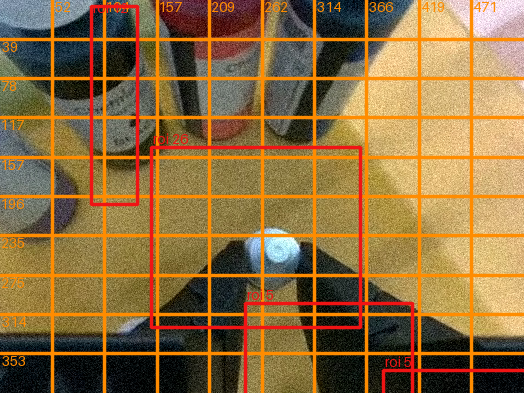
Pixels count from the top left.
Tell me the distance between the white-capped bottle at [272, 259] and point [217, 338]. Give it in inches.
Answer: Approx. 1.8 inches
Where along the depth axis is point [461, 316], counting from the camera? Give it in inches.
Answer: Approx. 6.1 inches
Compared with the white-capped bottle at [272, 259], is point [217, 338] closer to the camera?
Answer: Yes
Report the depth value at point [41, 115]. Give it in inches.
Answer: Approx. 6.2 inches
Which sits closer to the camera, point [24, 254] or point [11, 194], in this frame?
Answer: Point [11, 194]
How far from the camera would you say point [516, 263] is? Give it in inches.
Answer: Approx. 6.4 inches
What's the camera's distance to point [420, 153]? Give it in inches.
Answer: Approx. 6.8 inches
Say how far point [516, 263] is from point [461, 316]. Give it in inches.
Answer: Approx. 1.4 inches
